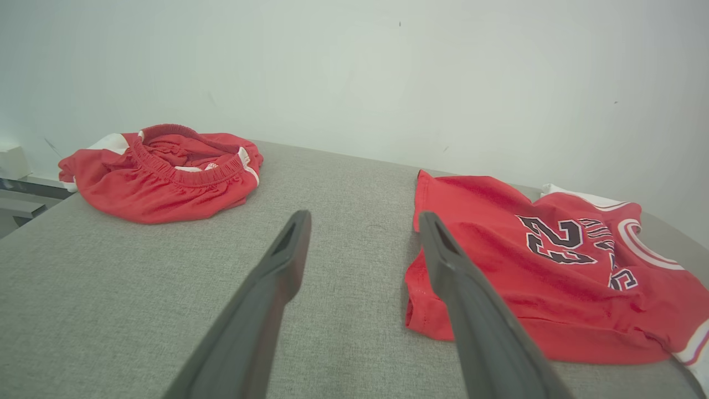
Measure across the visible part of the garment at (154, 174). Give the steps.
True size ≈ 23.9 cm
Edges: (63, 183), (261, 164)
Size in pixels = √((261 - 63)² + (183 - 164)²) = 199 px
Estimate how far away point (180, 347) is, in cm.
17.9
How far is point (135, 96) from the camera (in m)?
0.61
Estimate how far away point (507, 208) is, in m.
0.38
